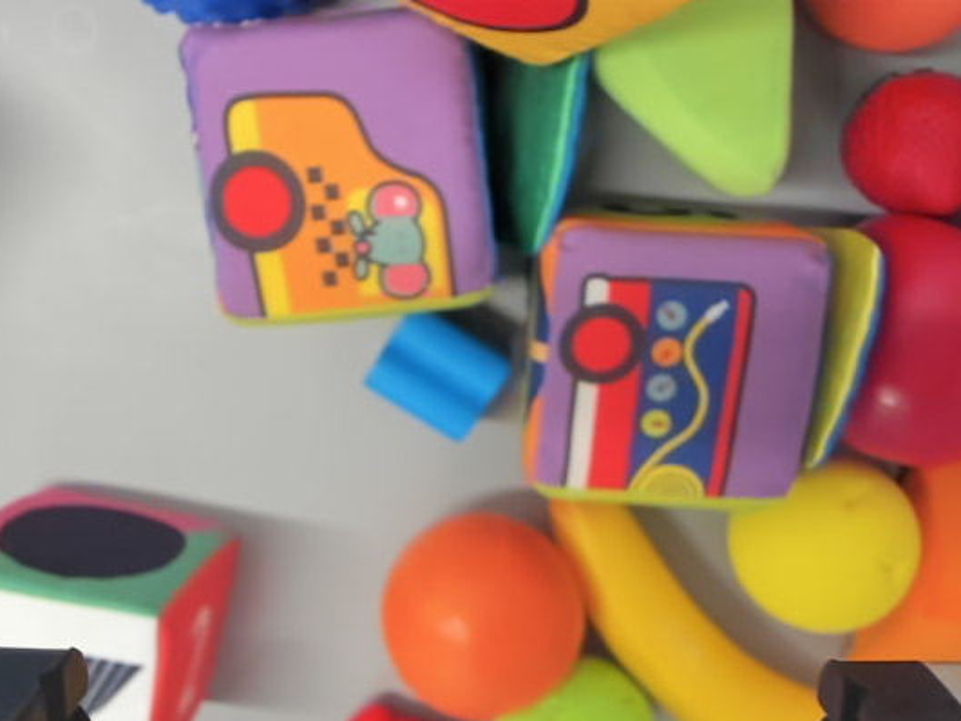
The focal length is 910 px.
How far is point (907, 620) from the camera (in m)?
0.321
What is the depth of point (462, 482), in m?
0.355
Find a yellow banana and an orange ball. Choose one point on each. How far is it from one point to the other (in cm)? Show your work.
Yellow banana: pixel (737, 705), depth: about 33.8 cm
Orange ball: pixel (484, 598), depth: about 29.9 cm
Offset across the image: about 10.5 cm
Depth offset = 33.8 - 29.9 = 3.9 cm
Total distance = sqrt(offset across the image^2 + depth offset^2) = sqrt(10.5^2 + 3.9^2) = 11.2 cm
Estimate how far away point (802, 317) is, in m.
0.257
